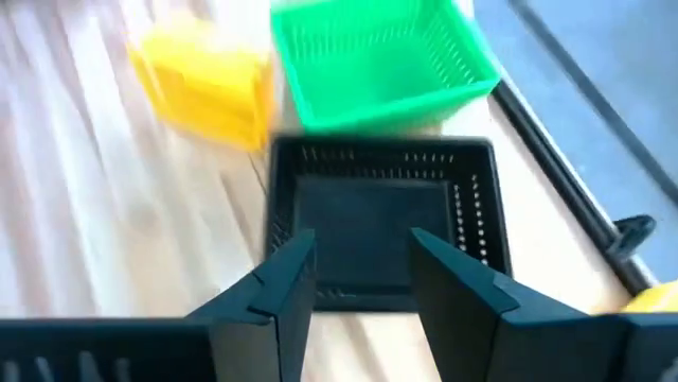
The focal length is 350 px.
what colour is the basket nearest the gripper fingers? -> black
State whether the black basket near [382, 222] appears left or right of the gripper. -> Right
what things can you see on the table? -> a few plastic baskets and a yellow object
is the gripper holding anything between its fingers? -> no, nothing
How far should the end effector advance along its axis to be level with the black basket near [382, 222] (mm)? -> About 152mm
